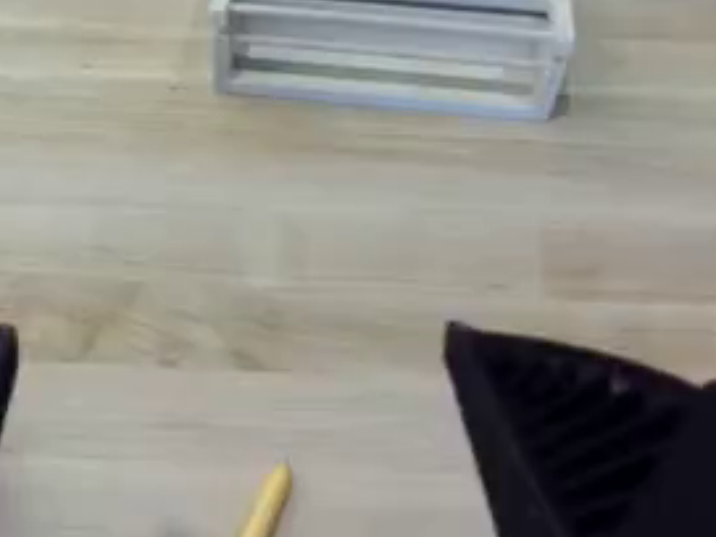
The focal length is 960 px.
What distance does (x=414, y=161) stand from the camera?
1.694 feet

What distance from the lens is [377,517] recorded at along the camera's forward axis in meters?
0.403

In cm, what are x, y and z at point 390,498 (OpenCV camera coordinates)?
(1.3, 9.6, 40.8)

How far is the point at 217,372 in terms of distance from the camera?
1.421 ft

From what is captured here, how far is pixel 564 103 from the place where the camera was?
550mm

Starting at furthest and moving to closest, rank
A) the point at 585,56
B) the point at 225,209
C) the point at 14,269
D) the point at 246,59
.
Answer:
the point at 585,56 > the point at 246,59 > the point at 225,209 > the point at 14,269

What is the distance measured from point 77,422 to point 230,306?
0.295 feet

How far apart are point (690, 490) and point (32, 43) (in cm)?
50.0

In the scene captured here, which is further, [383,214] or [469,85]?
[469,85]

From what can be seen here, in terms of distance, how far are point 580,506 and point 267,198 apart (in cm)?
37.3

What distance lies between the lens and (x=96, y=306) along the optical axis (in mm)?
445

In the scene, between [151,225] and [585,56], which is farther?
[585,56]

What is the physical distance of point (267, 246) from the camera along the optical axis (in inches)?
18.72

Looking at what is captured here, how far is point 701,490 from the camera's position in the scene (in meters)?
0.130

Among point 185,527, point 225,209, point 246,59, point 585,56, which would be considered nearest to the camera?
point 185,527

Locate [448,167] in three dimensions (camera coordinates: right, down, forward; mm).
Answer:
(46, -53, 516)

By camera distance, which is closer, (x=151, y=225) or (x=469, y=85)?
(x=151, y=225)

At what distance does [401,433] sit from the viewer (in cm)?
42.6

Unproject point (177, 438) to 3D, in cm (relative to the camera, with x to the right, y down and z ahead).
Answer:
(-7.9, 7.4, 41.2)

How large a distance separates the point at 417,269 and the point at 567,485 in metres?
0.340

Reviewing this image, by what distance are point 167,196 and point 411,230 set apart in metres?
0.126

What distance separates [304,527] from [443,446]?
71 millimetres

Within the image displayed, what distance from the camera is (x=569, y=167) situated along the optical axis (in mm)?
524
